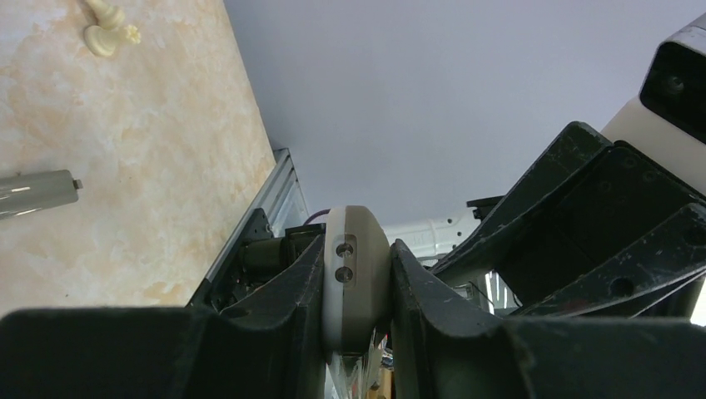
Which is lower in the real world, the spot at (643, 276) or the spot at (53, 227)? spot at (53, 227)
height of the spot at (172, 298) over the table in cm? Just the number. 0.0
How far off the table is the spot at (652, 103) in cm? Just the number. 36.6
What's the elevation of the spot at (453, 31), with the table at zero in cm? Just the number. 35.1
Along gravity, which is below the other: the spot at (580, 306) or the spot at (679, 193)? spot at (580, 306)
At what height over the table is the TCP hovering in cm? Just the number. 22.3
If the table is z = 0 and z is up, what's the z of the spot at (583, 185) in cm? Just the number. 33.4
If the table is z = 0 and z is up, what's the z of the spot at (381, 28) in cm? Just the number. 23.3
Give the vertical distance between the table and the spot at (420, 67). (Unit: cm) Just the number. 29.0
